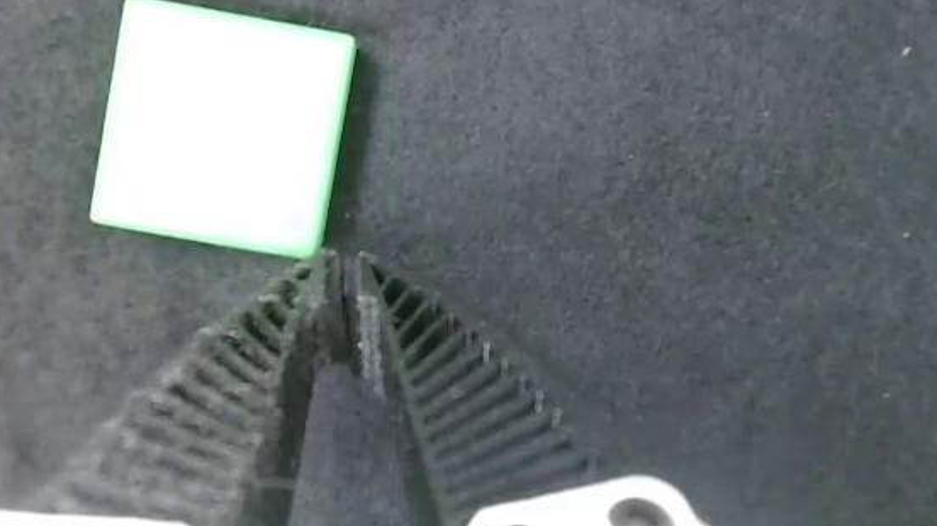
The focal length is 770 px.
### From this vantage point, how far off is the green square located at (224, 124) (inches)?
About 4.7 inches.

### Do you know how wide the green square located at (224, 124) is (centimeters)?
About 3.6 centimeters.

